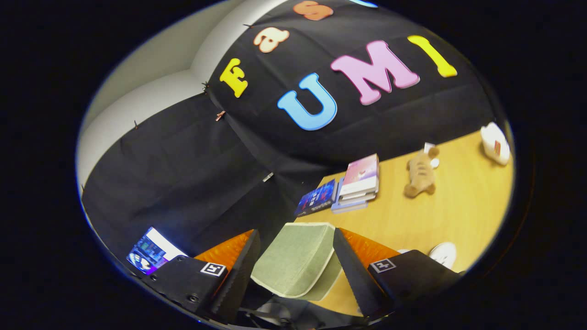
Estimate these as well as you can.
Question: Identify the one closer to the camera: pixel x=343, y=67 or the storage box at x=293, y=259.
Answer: The storage box at x=293, y=259.

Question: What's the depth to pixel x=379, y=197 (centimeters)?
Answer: 56.3 centimeters.

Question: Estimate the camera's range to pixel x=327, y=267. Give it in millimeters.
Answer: 324 millimeters.

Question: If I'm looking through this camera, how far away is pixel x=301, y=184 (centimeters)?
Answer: 134.2 centimeters.

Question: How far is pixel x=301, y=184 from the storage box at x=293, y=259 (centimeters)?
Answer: 101.8 centimeters.

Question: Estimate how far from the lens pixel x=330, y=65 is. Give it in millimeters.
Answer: 583 millimeters.

